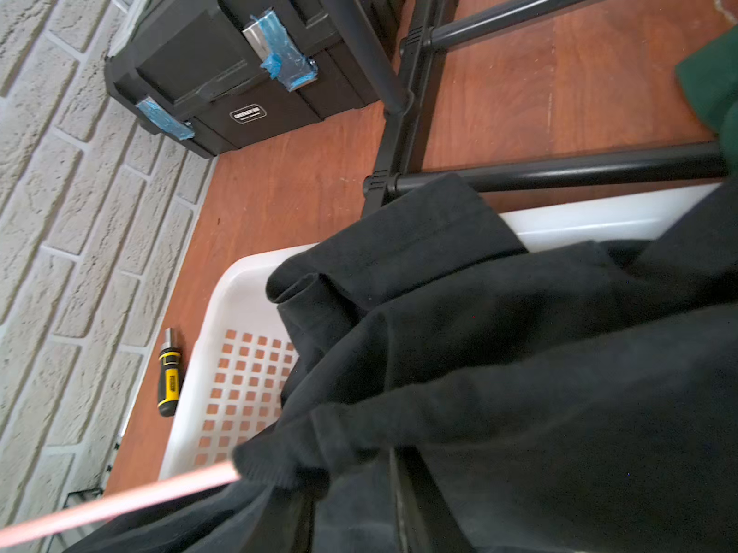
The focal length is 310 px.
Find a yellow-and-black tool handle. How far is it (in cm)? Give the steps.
Location: (170, 355)
Opposite edges: (168, 416), (172, 329)
Span in pixels = √((172 - 168)² + (416 - 329)²) = 87 px
Real span ≈ 11.7 cm
Depth = focal length · real span / span in pixels = 310 · 11.7 / 87 = 41.7 cm
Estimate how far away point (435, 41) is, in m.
0.313
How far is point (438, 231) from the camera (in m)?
0.154
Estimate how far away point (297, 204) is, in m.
0.404
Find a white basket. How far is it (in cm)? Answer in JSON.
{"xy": [244, 355], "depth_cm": 25.2}
